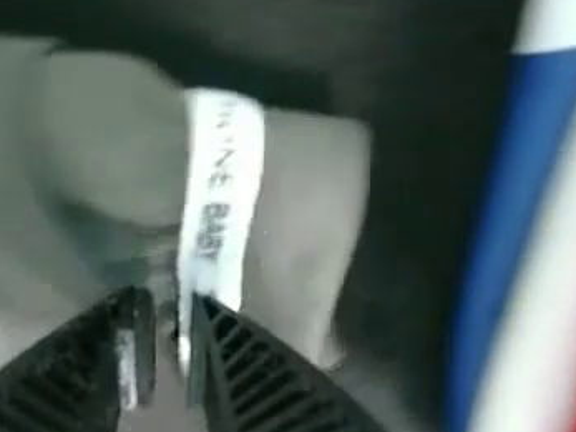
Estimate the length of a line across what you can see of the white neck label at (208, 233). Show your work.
True span ≈ 1.2 cm
Edges: (179, 232), (247, 236)
Span in pixels = √((247 - 179)² + (236 - 232)²) = 68 px
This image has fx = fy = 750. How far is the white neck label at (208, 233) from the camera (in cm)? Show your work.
Depth = focal length × true span / span in pixels = 750 × 1.2 / 68 = 13.2 cm
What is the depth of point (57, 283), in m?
0.139
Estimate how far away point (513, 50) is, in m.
0.130
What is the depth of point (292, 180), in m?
0.134
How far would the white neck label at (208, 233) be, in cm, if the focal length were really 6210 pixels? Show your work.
Depth = focal length × true span / span in pixels = 6210 × 1.2 / 68 = 109.6 cm
